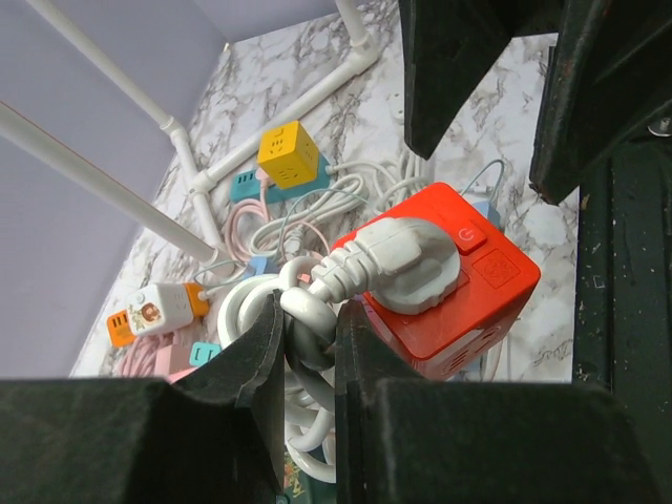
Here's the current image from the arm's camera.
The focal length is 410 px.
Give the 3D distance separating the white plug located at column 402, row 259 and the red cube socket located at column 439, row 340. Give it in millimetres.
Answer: 33 mm
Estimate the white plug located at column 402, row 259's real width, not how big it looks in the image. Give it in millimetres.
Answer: 28 mm
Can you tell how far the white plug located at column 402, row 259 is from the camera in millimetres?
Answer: 128 mm
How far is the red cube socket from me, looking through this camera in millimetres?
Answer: 140 mm
